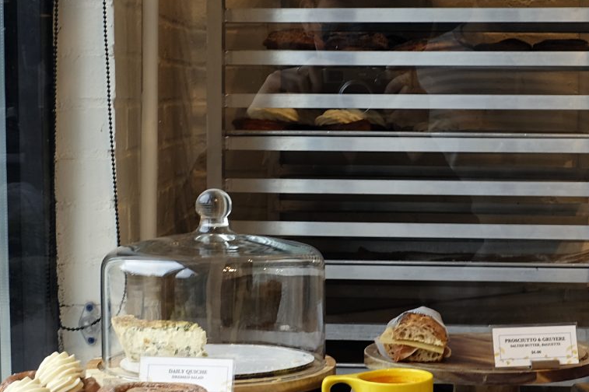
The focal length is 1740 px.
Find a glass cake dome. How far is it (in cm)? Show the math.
Pixel: (213, 299)
Edge pixels: (101, 295), (322, 299)
Apparent span = √((322 - 101)² + (299 - 295)²) = 221 px
True span ≈ 23.3 cm
Distance from the camera = focal length × true span / apparent span = 1740 × 23.3 / 221 = 183.4 cm
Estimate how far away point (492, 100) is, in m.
2.09
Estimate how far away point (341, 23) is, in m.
2.08
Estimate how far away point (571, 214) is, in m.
2.07
